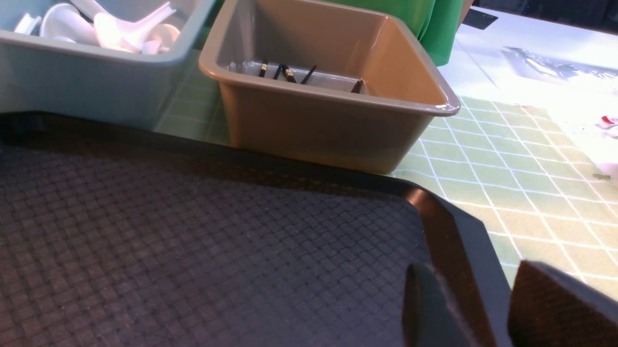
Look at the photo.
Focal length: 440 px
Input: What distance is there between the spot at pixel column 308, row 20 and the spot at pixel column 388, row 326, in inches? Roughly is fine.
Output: 17 inches
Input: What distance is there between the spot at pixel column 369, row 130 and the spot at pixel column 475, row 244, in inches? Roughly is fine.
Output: 5 inches
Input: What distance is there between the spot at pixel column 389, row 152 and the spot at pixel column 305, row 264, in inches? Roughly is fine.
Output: 6 inches
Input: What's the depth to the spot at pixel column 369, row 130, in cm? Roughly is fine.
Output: 39 centimetres
